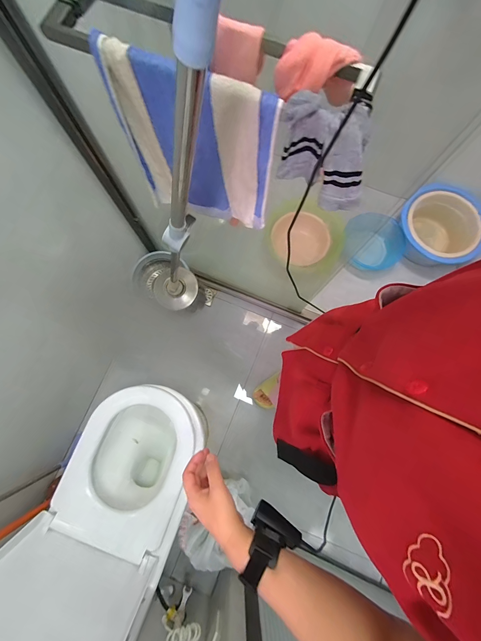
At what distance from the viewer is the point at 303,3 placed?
571 mm

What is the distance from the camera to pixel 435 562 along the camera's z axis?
0.567 ft

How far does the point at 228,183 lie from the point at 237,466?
112.7cm

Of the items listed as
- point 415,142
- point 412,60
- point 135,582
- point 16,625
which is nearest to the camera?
point 16,625

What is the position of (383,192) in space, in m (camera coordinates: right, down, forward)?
(0.753, -0.672, 1.472)

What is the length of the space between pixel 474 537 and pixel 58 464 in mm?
1222

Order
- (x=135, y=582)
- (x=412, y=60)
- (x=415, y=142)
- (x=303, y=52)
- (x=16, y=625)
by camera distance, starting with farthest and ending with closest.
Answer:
(x=415, y=142) → (x=412, y=60) → (x=135, y=582) → (x=16, y=625) → (x=303, y=52)

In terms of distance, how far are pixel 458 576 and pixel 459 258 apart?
4.661ft

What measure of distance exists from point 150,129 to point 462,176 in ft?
4.56

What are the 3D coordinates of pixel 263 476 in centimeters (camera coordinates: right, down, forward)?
(10.0, 67.7, 121.3)

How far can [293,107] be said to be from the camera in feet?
1.12

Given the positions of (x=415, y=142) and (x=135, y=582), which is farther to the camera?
(x=415, y=142)

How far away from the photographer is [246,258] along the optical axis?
1.35m

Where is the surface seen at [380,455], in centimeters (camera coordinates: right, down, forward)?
(11.5, 11.2, 23.0)

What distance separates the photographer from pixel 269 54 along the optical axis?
40.4 centimetres

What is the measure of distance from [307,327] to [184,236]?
299 millimetres

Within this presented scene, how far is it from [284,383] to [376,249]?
106.9 cm

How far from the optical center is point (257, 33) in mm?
389

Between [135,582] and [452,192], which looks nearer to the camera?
[135,582]

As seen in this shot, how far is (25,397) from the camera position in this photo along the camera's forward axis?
3.452 ft

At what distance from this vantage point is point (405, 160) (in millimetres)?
1346

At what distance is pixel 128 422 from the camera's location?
3.292ft

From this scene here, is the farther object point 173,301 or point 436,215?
point 436,215
